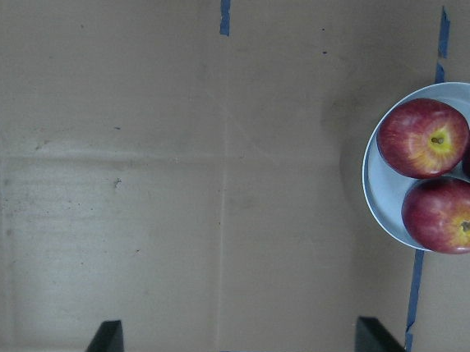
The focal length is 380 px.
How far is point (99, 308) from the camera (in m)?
0.456
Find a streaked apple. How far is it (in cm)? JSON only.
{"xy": [423, 137], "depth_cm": 35.5}
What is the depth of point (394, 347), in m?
0.120
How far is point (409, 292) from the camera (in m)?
0.454
